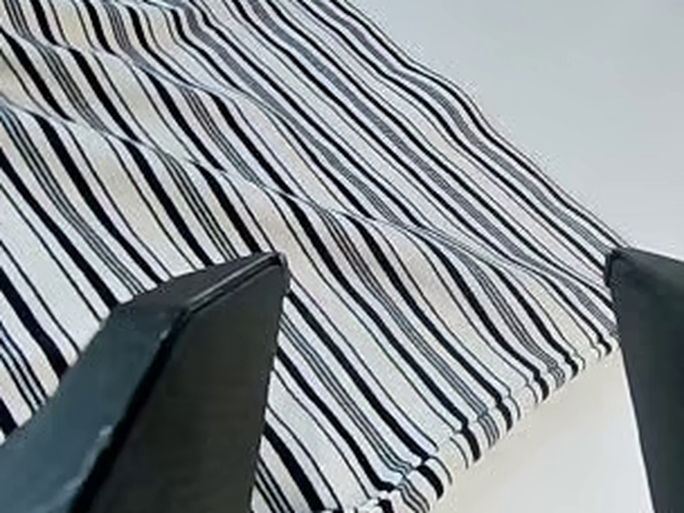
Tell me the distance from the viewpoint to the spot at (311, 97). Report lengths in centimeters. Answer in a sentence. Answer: The z-distance from the camera to the spot at (311, 97) is 30.7 cm.
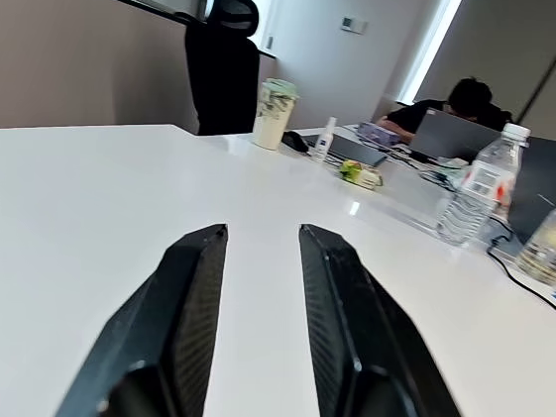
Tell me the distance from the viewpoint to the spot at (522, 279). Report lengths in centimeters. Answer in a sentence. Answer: The z-distance from the camera to the spot at (522, 279) is 58.7 cm.
